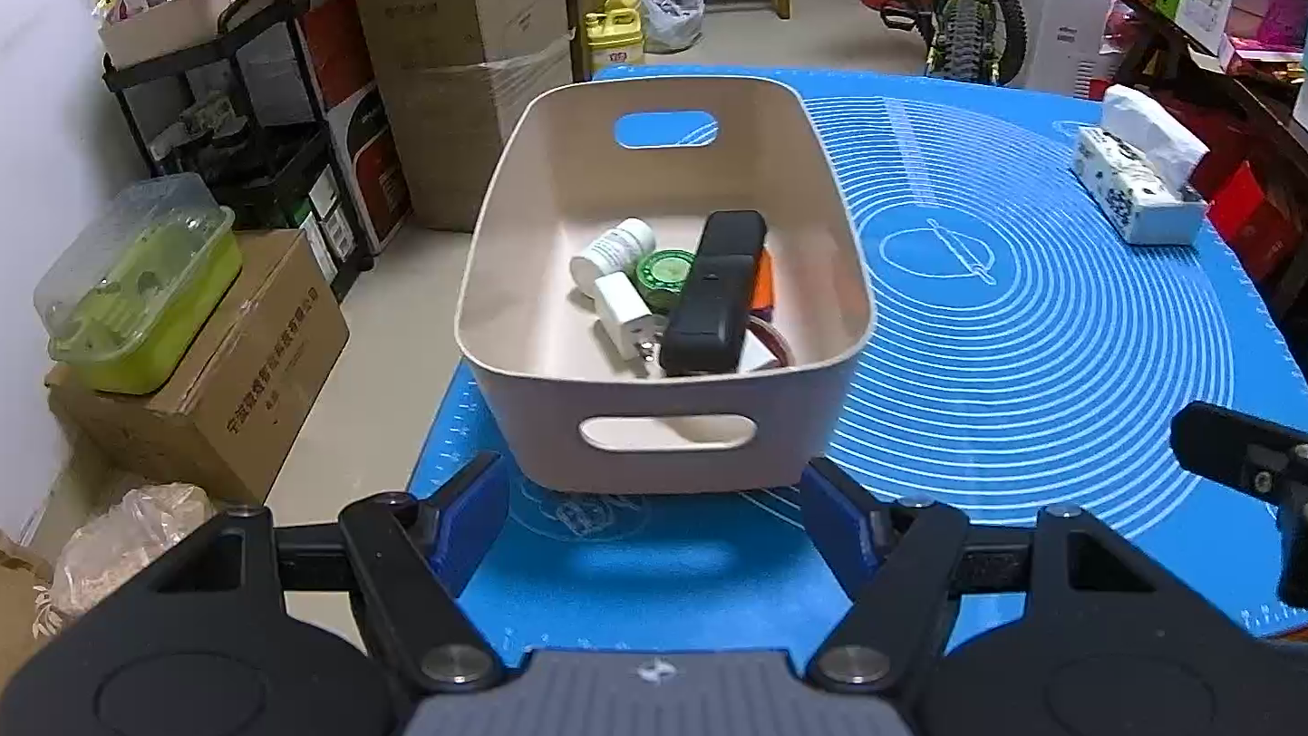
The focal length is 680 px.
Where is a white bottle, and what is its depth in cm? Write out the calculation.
Pixel: (624, 243)
Opposite edges: (575, 283), (650, 226)
Apparent span = sqrt((650 - 575)^2 + (283 - 226)^2) = 94 px
True span: about 7.1 cm
Depth = focal length * true span / apparent span = 680 * 7.1 / 94 = 51.4 cm
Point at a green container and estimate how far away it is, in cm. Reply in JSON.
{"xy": [125, 300], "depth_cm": 75.1}
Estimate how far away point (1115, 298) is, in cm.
46.6
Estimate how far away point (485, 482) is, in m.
0.119
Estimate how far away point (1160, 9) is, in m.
1.012
